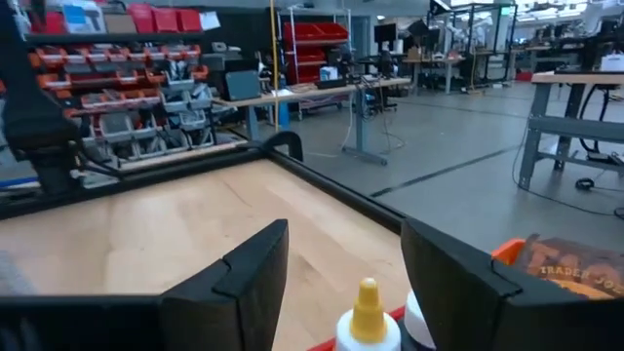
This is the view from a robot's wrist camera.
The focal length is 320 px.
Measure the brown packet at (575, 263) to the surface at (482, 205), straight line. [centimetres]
About 217 cm
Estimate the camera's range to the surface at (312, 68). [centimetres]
About 491 cm
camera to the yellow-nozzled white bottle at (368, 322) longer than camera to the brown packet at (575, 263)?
Nope
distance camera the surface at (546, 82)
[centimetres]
About 203 cm
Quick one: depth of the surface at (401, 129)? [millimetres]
About 4163 mm
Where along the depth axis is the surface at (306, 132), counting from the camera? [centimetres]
About 435 cm
